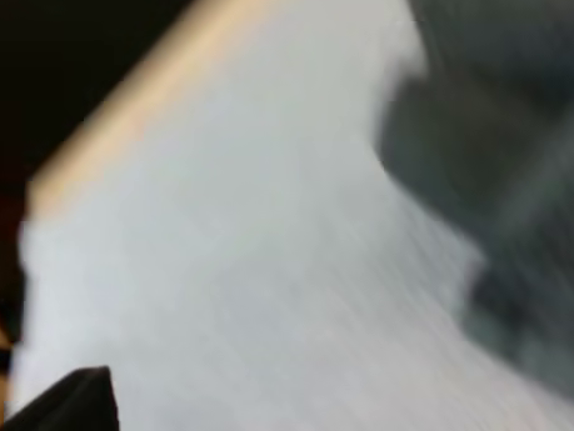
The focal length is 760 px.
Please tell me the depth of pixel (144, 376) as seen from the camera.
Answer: I'd estimate 18.5in.
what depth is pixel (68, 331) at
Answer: Close to 22.9in.
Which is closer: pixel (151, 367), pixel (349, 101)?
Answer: The nearer one is pixel (349, 101).
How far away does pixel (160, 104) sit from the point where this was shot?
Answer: Close to 20.6in.
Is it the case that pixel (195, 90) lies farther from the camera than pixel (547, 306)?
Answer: Yes.
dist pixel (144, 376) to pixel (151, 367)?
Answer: It's about 0.4in.
